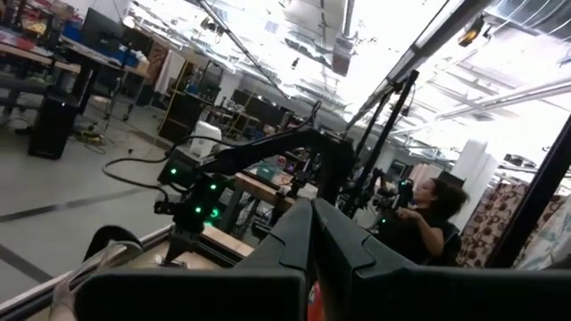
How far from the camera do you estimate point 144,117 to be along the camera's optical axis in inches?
220.60

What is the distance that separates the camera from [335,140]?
63.4 cm

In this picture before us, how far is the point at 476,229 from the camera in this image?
320.4cm

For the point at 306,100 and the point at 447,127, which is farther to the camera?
the point at 306,100

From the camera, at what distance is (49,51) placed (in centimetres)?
317.5

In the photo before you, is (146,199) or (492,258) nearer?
(492,258)

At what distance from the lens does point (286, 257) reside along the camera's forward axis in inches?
2.48

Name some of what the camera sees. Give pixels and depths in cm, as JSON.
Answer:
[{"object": "person", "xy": [426, 222], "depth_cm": 191.4}]

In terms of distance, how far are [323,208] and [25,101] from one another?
4396mm

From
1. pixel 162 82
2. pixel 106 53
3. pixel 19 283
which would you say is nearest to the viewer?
pixel 19 283

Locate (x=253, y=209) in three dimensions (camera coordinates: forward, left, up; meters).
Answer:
(2.829, 0.327, -0.451)

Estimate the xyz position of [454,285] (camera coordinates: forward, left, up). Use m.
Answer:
(0.035, -0.021, -0.015)

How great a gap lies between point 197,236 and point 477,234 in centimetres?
346.0

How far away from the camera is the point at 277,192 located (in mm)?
1789

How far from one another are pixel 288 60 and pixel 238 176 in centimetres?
393.7

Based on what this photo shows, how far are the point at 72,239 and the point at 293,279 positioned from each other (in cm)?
237.5

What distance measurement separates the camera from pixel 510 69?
3.266 meters

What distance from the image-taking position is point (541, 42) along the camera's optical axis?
2666 mm
